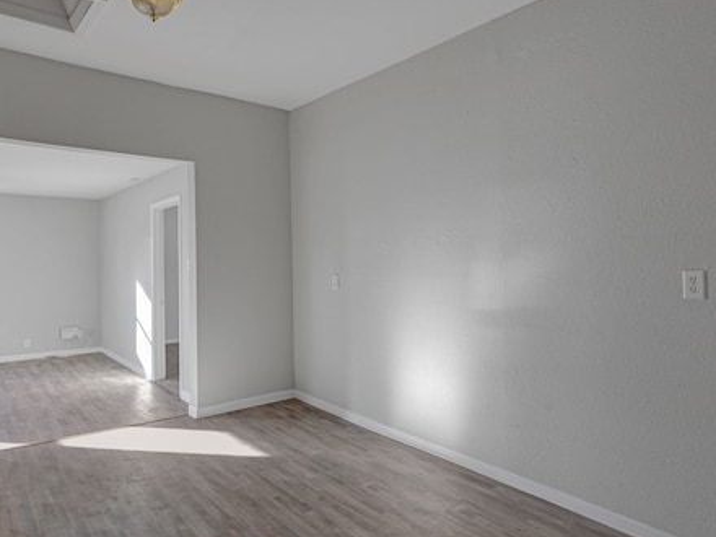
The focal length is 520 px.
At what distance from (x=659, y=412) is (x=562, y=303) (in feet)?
2.11

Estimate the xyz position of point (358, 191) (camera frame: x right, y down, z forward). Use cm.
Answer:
(-1, -59, 399)

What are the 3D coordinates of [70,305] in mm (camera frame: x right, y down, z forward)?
(-4285, 546, 7225)

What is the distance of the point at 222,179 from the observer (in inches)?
167

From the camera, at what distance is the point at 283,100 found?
4386 mm

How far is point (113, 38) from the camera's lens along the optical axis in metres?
3.04

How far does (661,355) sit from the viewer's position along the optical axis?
97.3 inches

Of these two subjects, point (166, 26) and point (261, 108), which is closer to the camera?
point (166, 26)

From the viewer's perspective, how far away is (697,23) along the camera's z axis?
2.36 m

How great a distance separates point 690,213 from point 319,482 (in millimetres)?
2282

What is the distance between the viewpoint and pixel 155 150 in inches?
150

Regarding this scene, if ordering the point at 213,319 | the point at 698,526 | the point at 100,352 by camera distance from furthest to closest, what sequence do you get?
the point at 100,352 > the point at 213,319 > the point at 698,526

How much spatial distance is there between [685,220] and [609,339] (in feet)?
2.06

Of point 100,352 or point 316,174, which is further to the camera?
point 100,352

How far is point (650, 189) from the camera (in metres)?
2.49

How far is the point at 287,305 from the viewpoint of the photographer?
15.3 feet

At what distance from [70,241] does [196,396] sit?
458 cm

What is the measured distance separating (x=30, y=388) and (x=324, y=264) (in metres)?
3.53

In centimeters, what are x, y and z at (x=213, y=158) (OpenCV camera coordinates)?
(-121, -91, 418)

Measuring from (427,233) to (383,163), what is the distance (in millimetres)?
668

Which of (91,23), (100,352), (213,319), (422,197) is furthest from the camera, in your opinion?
(100,352)

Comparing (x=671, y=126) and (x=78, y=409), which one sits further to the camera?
(x=78, y=409)

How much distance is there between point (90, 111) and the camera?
346cm
